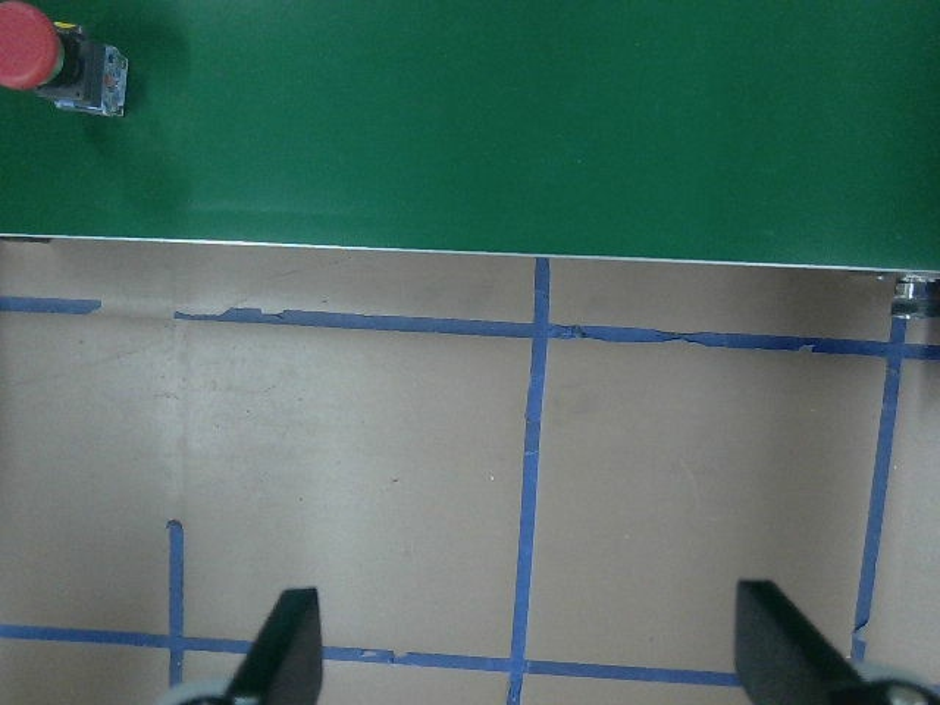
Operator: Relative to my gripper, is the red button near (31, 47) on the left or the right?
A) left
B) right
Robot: A
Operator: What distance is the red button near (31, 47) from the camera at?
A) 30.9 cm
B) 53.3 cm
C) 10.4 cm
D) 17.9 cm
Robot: A
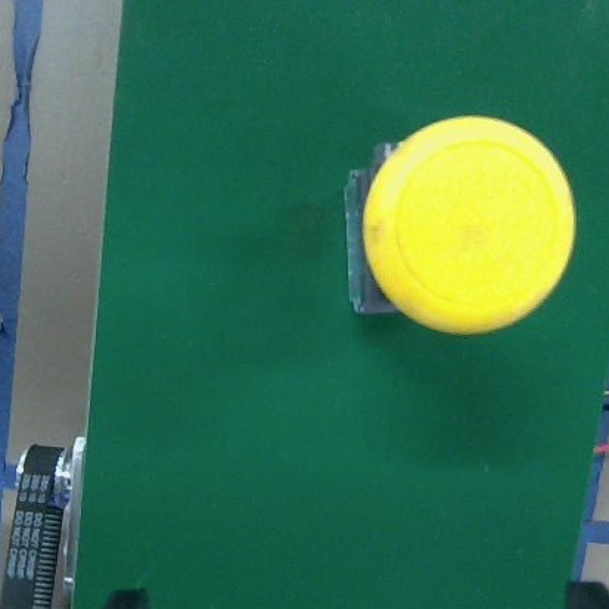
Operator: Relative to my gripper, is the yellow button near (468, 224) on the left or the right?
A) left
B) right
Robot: B
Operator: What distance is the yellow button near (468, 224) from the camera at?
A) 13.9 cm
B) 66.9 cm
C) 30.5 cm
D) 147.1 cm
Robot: A
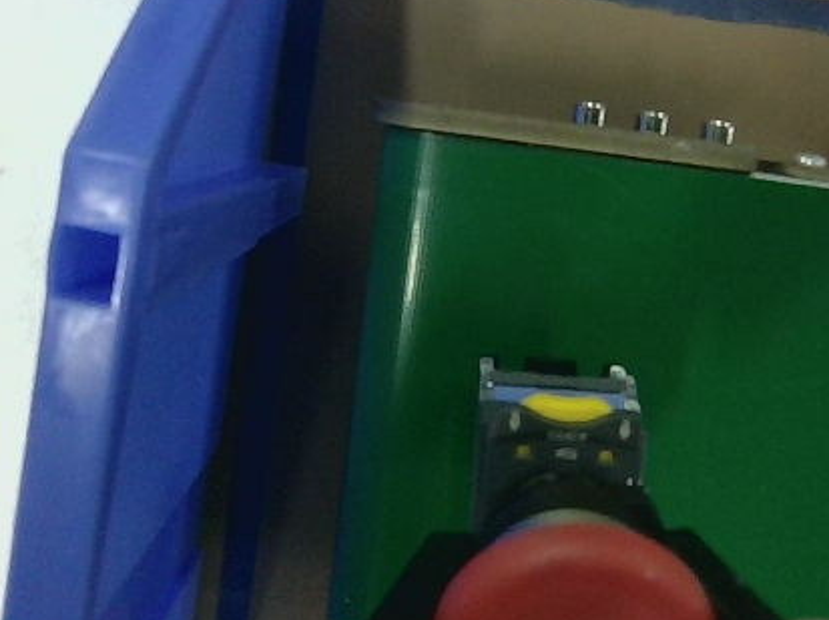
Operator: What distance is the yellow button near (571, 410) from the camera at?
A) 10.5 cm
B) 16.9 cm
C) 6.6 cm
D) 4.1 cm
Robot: B
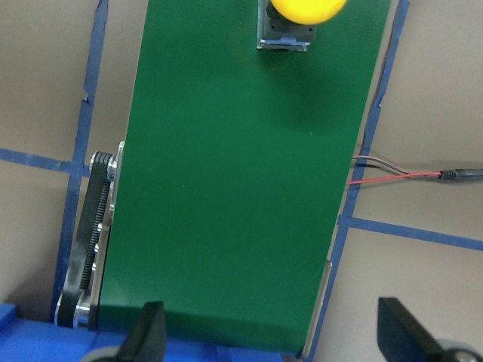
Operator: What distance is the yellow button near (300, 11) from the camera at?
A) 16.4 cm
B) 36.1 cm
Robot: A
